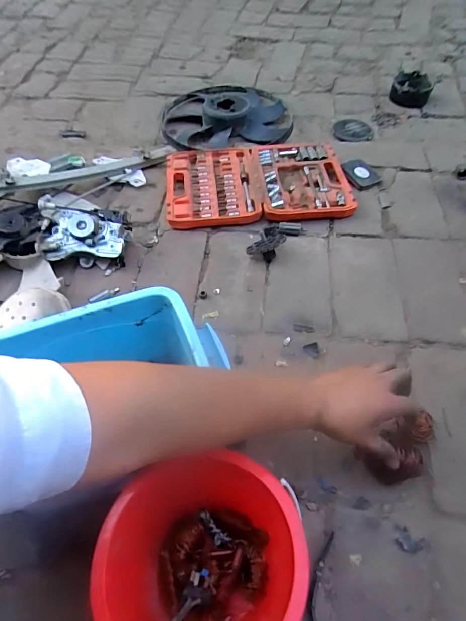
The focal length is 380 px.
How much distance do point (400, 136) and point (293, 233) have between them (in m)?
0.467

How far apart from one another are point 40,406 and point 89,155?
922 millimetres

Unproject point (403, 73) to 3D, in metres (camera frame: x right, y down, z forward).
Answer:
(0.455, -0.632, 1.023)

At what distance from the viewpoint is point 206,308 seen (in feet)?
2.176

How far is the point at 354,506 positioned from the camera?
477 mm

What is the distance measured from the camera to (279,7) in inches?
55.41

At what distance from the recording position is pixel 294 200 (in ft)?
2.574

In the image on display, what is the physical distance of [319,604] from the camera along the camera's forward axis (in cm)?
42.3

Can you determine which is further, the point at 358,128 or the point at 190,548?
the point at 358,128

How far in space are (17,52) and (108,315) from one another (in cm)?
136.1

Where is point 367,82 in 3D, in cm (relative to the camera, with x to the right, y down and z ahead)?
(39.9, -67.6, 113.7)

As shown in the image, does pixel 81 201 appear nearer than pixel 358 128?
Yes

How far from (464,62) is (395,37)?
9.44 inches

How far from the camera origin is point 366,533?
0.455m

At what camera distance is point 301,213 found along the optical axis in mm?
772

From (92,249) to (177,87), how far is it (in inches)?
27.59

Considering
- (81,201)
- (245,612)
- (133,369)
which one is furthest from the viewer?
(81,201)

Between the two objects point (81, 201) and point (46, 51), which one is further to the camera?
point (46, 51)

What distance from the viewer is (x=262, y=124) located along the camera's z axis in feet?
3.207

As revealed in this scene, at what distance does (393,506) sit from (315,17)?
1.532 meters

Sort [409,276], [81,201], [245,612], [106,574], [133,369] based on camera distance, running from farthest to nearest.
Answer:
[81,201] → [409,276] → [245,612] → [106,574] → [133,369]

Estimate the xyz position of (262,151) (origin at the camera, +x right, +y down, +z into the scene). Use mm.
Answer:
(69, -368, 885)

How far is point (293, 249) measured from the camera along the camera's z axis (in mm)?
733
